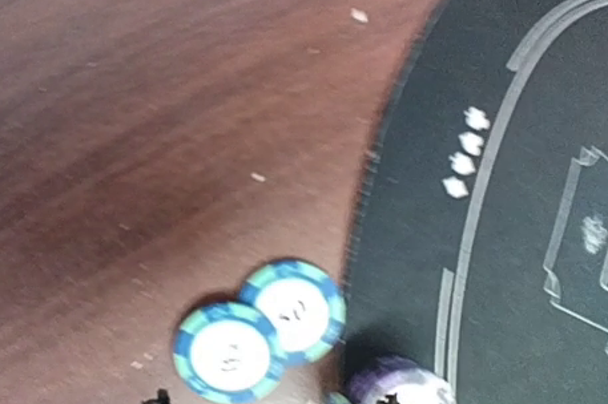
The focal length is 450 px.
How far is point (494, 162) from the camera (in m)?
0.180
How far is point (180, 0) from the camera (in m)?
0.159
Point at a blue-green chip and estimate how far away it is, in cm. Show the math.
Pixel: (230, 355)
Endpoints: (174, 354), (284, 354)
Size in pixels = 284 − 174 = 110 px
Real size ≈ 4.0 cm
Distance = focal length × real size / size in pixels = 450 × 4.0 / 110 = 16.4 cm
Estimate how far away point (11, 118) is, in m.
0.146
